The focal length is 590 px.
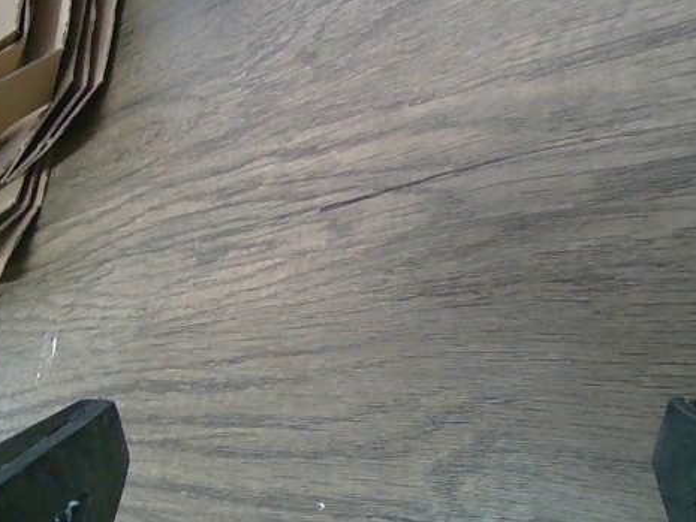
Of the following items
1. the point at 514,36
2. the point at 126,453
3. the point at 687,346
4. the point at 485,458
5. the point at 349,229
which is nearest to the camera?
the point at 126,453

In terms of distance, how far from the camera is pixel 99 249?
0.322 meters

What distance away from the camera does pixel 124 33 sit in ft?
1.257

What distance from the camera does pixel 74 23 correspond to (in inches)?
14.93

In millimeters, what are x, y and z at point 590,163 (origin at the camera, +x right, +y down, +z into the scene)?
(68, -27, 158)

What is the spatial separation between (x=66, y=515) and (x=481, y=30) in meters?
0.180

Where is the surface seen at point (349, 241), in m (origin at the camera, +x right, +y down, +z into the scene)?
(0.001, -0.007, 0.208)

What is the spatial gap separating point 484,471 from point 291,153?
0.477 ft

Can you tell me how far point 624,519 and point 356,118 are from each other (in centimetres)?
15.7

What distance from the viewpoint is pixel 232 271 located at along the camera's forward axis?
9.63 inches

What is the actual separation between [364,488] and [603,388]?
0.077 metres

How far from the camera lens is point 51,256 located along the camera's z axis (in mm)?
356

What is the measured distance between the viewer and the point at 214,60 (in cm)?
30.2

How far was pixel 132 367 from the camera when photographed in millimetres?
272

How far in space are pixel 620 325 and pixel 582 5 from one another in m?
0.100

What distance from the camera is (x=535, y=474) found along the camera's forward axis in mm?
147

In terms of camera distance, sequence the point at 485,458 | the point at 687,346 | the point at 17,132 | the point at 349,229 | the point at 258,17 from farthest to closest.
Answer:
the point at 17,132, the point at 258,17, the point at 349,229, the point at 485,458, the point at 687,346

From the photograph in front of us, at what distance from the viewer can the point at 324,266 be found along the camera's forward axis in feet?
0.699

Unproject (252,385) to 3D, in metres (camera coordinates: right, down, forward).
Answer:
(-0.035, 0.045, 0.220)

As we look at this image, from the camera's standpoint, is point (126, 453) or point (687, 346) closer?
point (126, 453)

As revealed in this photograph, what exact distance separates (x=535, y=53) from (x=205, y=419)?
0.178 m

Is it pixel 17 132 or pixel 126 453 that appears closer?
pixel 126 453
